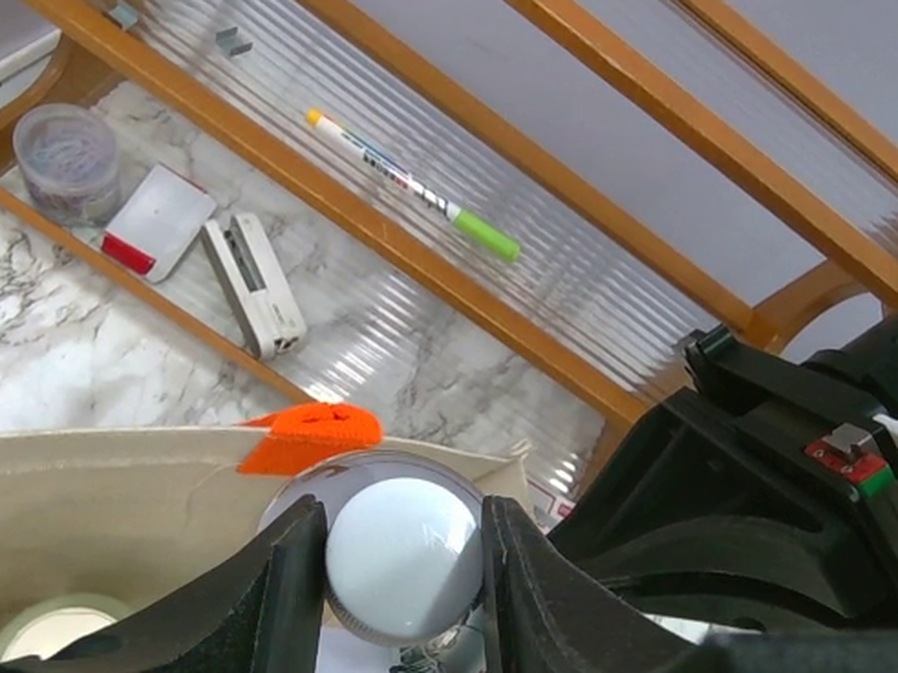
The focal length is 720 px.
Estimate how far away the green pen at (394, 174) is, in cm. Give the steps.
Physical size ~ 14.0 cm
Edge pixels: (307, 116), (516, 255)
Apparent size = sqrt((516 - 307)**2 + (255 - 116)**2) = 251 px
Depth = focal length * physical size / apparent size = 720 * 14.0 / 251 = 40.2 cm
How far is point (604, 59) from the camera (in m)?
0.297
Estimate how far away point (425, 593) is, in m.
0.123
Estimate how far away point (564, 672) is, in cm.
6.0
